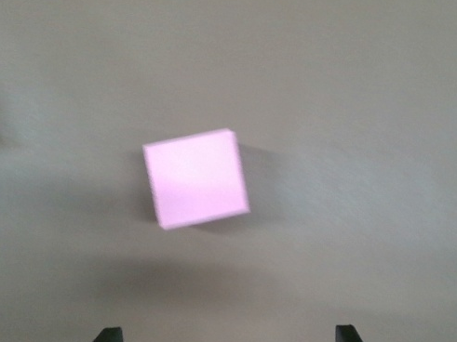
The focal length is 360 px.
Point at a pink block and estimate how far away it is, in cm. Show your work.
Position in the image: (194, 170)
Edges: (151, 188), (241, 169)
Apparent size = √((241 - 151)² + (188 - 169)²) = 92 px
Real size ≈ 6.4 cm
Depth = focal length × real size / apparent size = 360 × 6.4 / 92 = 25.0 cm
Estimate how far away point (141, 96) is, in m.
0.307
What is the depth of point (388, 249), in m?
0.320
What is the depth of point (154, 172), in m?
0.248
